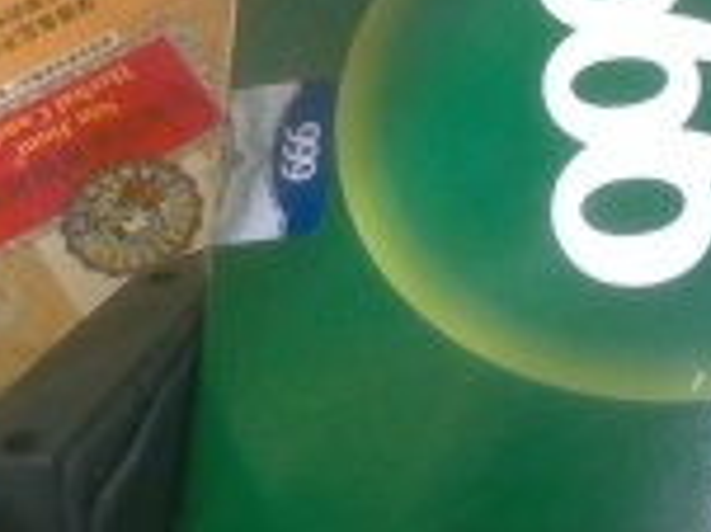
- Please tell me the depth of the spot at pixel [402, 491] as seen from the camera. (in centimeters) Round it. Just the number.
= 7
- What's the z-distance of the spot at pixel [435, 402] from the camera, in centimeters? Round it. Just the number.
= 7
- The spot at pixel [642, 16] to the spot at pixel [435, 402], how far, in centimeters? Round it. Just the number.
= 3
